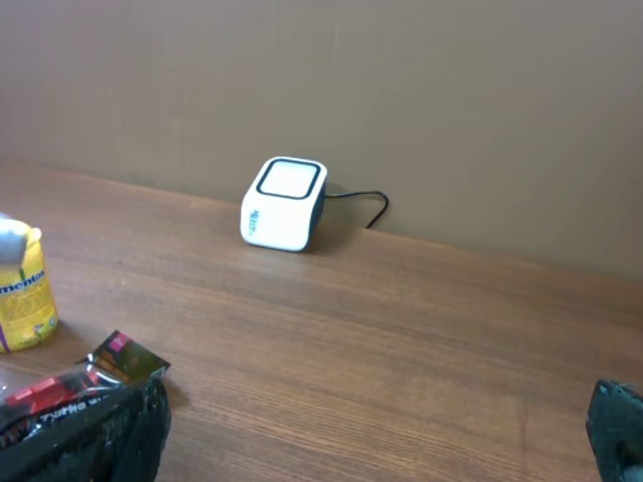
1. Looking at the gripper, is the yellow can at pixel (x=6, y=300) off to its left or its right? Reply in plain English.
To line up with the yellow can at pixel (x=6, y=300), the gripper must shift left.
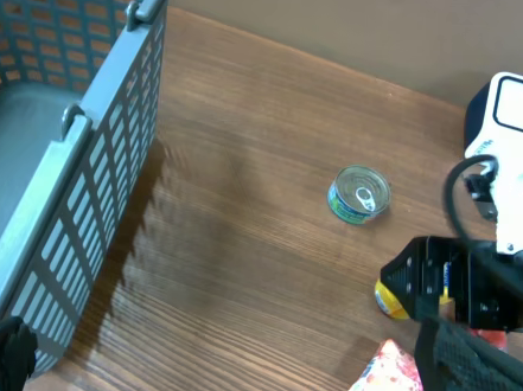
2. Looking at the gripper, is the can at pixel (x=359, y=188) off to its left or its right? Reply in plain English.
To line up with the can at pixel (x=359, y=188), the gripper must shift right.
